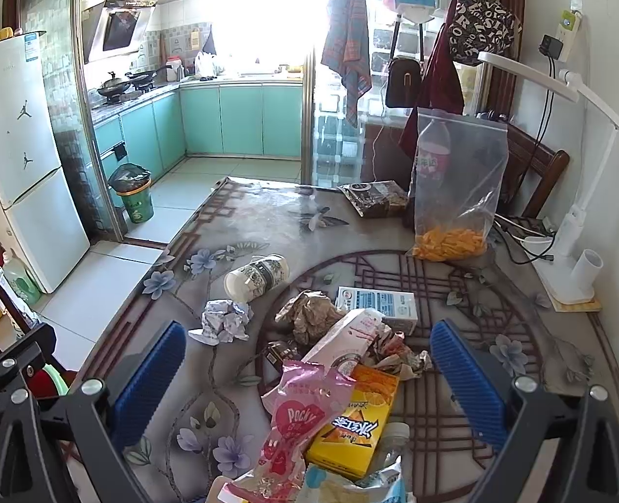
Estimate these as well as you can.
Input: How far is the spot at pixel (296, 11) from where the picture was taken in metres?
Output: The spot at pixel (296, 11) has a depth from the camera of 2.16 m.
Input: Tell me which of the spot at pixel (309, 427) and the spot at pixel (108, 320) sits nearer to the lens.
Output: For the spot at pixel (309, 427) versus the spot at pixel (108, 320), closer to the camera is the spot at pixel (309, 427).
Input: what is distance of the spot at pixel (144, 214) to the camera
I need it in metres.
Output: In this image, the depth of the spot at pixel (144, 214) is roughly 1.87 m.
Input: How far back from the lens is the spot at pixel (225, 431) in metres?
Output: The distance from the camera to the spot at pixel (225, 431) is 0.29 m.
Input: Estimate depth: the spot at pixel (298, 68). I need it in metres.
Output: From the lens, the spot at pixel (298, 68) is about 2.42 m away.
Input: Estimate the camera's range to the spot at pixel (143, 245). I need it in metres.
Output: The depth of the spot at pixel (143, 245) is 1.70 m.
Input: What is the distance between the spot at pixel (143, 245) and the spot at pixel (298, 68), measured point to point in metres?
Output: Between the spot at pixel (143, 245) and the spot at pixel (298, 68), the distance is 2.04 m.
